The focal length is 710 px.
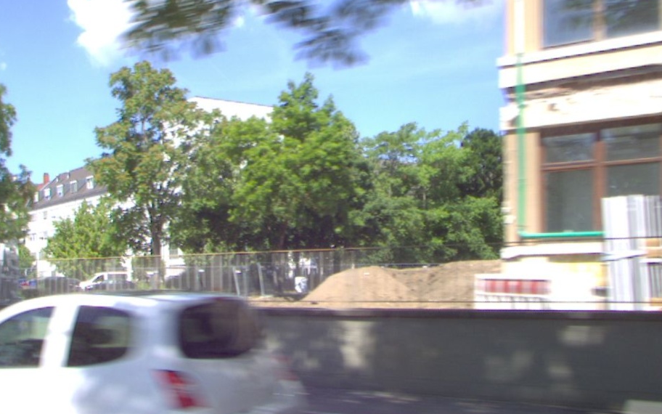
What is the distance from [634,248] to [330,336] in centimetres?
626

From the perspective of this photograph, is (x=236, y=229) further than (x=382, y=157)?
No

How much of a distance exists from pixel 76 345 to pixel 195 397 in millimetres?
954

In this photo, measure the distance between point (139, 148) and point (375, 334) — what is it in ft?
120

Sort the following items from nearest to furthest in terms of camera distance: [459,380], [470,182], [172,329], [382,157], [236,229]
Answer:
[172,329] → [459,380] → [236,229] → [382,157] → [470,182]

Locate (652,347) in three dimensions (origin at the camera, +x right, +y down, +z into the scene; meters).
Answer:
(3.20, 1.38, 7.53)

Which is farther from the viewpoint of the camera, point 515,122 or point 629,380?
point 515,122

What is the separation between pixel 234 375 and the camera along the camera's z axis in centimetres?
487

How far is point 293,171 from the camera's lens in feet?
144

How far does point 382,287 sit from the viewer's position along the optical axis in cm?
3597

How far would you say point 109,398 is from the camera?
15.0 ft

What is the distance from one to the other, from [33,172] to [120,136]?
5.68 meters

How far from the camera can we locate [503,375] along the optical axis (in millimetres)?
8074

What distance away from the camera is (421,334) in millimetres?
8517

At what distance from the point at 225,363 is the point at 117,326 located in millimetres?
787

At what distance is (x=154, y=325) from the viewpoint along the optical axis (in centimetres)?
467

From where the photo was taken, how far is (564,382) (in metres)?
7.81

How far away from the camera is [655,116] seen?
16.4 meters

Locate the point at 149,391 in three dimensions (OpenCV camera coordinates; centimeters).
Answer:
(-118, 115, 447)

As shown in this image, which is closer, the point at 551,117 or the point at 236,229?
the point at 551,117

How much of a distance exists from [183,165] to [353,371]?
34900mm

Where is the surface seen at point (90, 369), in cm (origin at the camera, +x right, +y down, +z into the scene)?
(-168, 108, 474)

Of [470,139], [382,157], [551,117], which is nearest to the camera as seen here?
[551,117]
